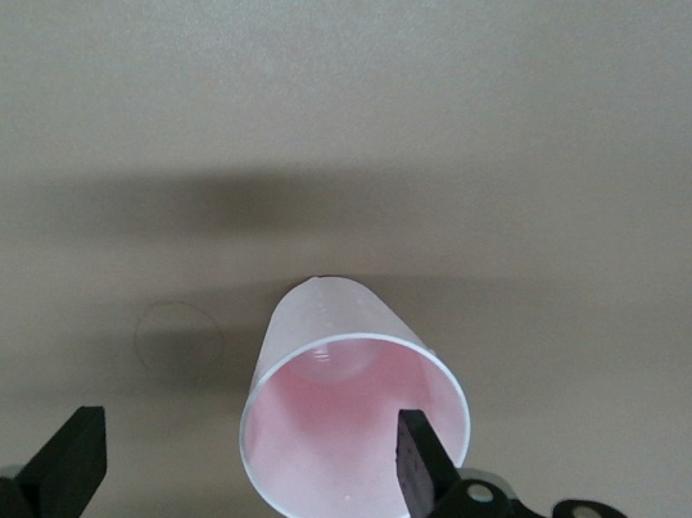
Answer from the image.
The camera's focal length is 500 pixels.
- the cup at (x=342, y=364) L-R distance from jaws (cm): right by 4
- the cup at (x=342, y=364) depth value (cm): 24
